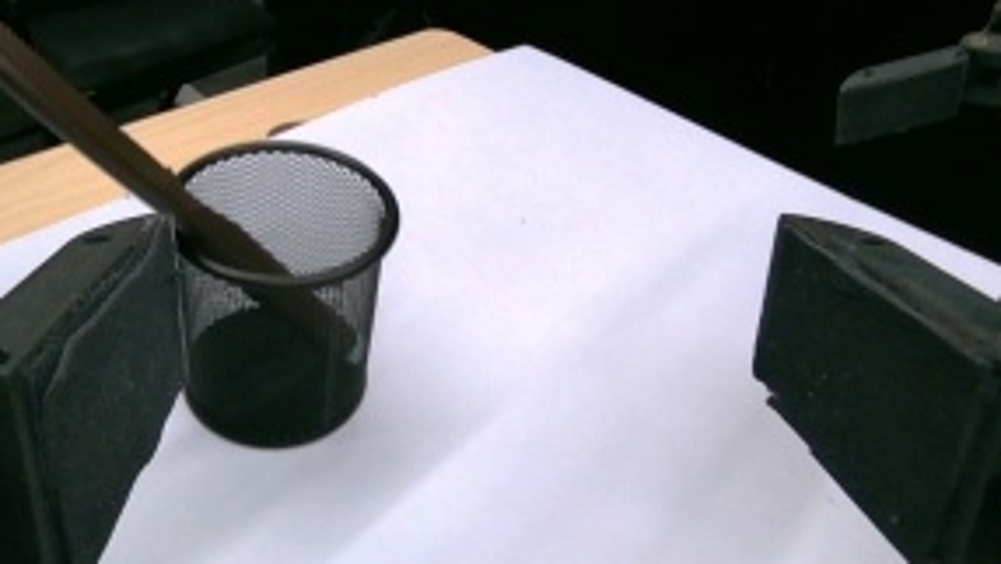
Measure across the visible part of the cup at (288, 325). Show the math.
True size ~ 12.7 cm
Opposite edges: (288, 141), (288, 443)
Apparent size = 443 - 141 = 302 px
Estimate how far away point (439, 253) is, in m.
0.44
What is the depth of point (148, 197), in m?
0.25
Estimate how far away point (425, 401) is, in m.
0.35
